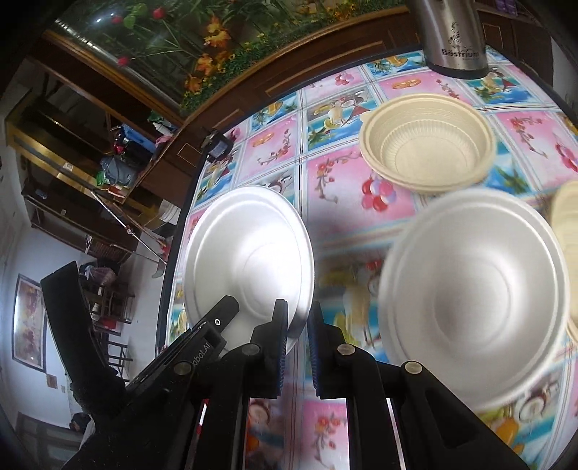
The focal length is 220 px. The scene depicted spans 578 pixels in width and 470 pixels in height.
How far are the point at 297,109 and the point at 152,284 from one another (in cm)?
250.0

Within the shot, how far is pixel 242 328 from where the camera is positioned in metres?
0.172

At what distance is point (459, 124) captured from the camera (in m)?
0.167

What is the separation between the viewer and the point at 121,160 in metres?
1.233

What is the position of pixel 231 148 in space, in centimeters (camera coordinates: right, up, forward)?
(-14.5, 23.0, 45.8)

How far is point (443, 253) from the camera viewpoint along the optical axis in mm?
147

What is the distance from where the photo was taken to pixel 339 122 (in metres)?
0.297

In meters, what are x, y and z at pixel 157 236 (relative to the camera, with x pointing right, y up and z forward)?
(-1.521, 0.132, 2.118)

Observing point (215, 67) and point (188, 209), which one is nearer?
point (188, 209)

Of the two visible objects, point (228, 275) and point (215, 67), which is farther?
point (215, 67)

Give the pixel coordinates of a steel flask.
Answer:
(453, 36)

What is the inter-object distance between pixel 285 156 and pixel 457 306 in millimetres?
310

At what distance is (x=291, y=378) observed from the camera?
0.201 meters

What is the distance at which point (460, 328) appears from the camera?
135 mm

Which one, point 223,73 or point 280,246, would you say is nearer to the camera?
point 280,246

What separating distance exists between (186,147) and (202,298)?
1.389m

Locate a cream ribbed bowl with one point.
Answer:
(428, 145)

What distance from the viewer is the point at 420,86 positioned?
0.776 ft

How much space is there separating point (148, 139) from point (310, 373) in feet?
5.391
